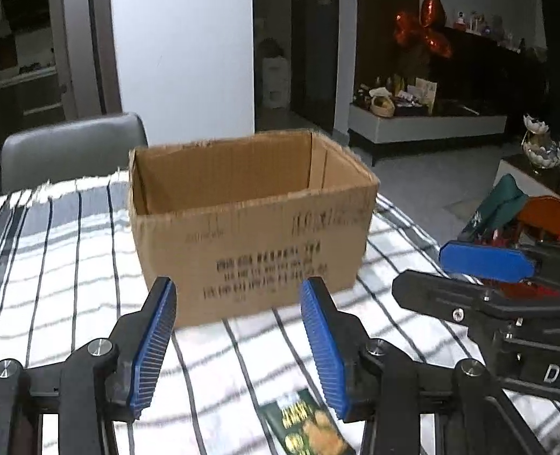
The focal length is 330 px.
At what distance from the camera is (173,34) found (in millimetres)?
1127

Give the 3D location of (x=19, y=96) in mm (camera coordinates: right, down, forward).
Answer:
(-2544, -1267, 2321)

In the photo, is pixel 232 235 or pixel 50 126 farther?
pixel 50 126

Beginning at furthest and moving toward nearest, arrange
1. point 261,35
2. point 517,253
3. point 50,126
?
1. point 261,35
2. point 50,126
3. point 517,253

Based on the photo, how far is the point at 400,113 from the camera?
2.269 meters

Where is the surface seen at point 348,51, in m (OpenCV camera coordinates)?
(0.593, -1.403, 2.380)

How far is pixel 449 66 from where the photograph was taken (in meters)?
2.446

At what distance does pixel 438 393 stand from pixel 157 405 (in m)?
0.271

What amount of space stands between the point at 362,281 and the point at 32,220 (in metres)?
0.559

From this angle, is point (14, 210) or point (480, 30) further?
point (480, 30)

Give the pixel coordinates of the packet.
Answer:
(309, 434)

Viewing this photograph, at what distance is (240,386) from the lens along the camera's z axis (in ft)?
0.944

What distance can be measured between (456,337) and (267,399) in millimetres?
226

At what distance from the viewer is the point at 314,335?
10.3 cm

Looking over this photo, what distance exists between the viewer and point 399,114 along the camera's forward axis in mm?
2265

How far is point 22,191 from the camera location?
557 millimetres

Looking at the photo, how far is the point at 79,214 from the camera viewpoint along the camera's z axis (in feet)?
1.642

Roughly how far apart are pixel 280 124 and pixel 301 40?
951 millimetres
